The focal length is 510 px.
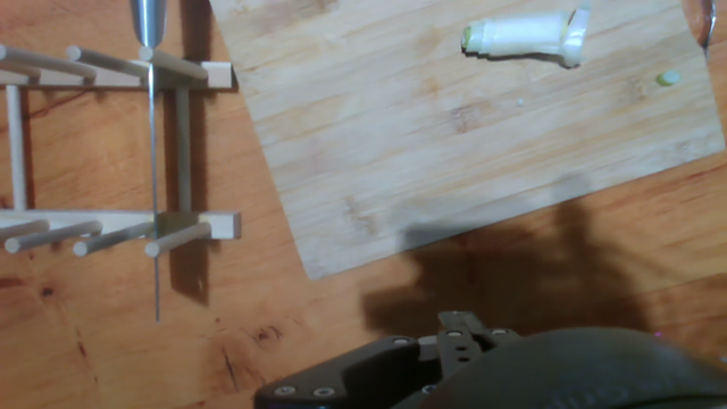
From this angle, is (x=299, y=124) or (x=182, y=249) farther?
(x=182, y=249)

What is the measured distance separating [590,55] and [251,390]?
37.9 centimetres

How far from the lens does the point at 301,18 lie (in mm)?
380

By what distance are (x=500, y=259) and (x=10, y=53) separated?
0.359m

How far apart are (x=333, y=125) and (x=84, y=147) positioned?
0.202 metres

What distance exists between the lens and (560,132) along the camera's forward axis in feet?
1.267

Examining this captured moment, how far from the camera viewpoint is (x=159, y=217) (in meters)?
0.400

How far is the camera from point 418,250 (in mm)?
417

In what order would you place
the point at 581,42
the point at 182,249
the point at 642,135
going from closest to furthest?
the point at 581,42 → the point at 642,135 → the point at 182,249

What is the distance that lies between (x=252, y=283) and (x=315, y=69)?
0.589 feet

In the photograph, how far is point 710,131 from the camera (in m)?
0.382

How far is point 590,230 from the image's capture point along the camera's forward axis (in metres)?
0.411

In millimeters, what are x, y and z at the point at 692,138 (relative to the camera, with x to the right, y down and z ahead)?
(239, -51, 383)

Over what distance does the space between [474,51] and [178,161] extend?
24.0 cm

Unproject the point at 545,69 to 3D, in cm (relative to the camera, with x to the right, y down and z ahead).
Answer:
(12.9, -10.1, 38.1)

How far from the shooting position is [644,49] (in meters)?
0.376

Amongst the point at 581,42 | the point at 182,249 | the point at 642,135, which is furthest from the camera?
the point at 182,249

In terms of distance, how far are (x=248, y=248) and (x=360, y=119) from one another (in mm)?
140

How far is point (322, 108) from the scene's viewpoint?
1.275 feet

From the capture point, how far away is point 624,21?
0.375m

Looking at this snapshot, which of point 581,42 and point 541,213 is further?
point 541,213

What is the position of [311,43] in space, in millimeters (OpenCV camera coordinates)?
(-44, -121, 382)
